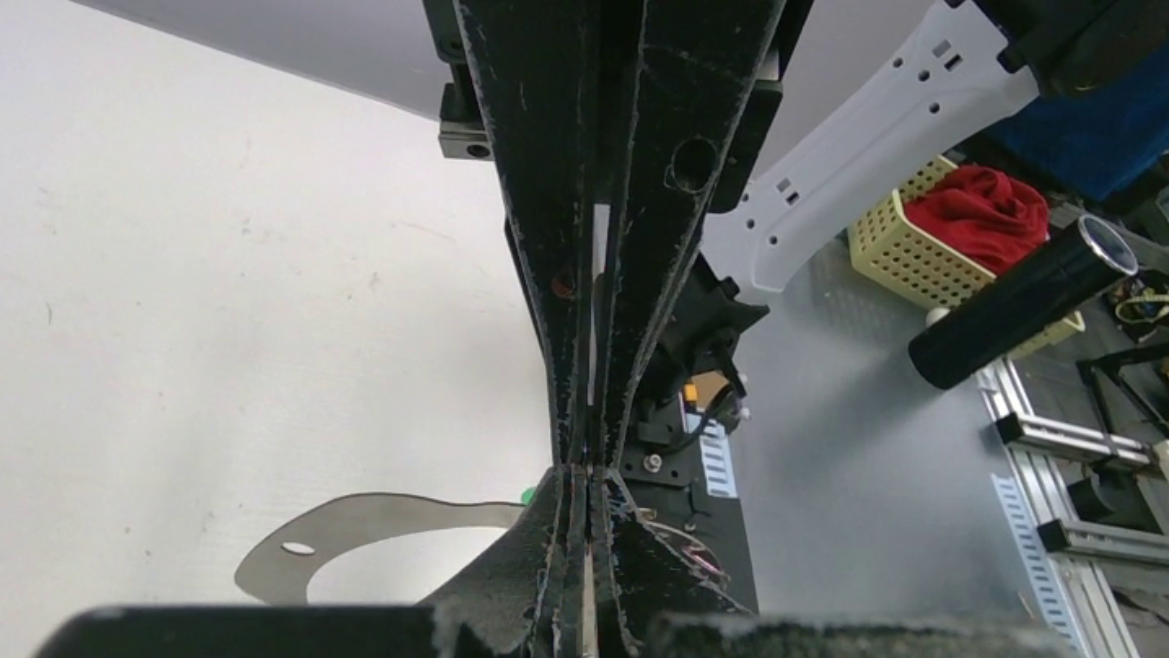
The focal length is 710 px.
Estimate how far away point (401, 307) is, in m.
0.526
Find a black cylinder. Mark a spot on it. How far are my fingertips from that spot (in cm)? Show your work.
Where the fingertips would meet: at (590, 484), depth ≈ 14.9 cm
Black cylinder: at (1083, 261), depth ≈ 63.6 cm
Forward = object depth - fingertip depth = 63.6 - 14.9 = 48.7 cm
Right of the fingertips ≈ 44.3 cm
Down from the fingertips ≈ -14.1 cm
Distance = √(forward² + right² + down²) = √(48.7² + 44.3² + (-14.1)²) = 67.3 cm
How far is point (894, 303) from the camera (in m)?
0.830
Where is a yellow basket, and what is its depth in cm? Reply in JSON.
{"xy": [901, 256], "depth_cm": 79.2}
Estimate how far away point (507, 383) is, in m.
0.533
